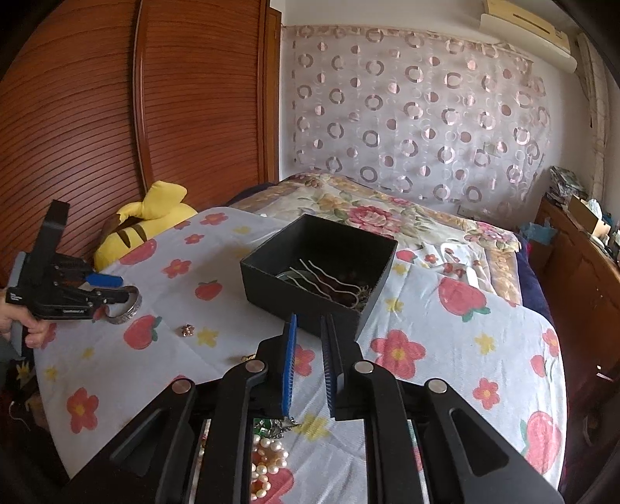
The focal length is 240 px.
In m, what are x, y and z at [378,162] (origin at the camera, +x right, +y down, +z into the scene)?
(0.590, -0.839, 1.838)

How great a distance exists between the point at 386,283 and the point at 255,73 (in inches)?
49.41

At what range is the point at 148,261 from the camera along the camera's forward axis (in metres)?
0.319

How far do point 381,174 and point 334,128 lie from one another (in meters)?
0.574

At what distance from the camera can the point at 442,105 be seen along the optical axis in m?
1.321

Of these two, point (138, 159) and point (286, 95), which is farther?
point (286, 95)

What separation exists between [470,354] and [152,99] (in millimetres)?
1064

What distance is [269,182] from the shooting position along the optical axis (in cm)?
136.3

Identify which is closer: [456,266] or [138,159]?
[456,266]

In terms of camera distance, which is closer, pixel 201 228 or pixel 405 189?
pixel 201 228

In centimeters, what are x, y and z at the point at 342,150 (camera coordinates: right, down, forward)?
(29.7, -97.4, 192.8)

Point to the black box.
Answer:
[318,268]

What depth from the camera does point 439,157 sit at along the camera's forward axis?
156.8cm

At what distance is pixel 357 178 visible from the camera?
2.011m

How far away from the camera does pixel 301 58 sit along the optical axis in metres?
1.568

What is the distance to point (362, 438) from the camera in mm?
143

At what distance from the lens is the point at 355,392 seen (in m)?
0.073

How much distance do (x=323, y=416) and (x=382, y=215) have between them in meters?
1.048
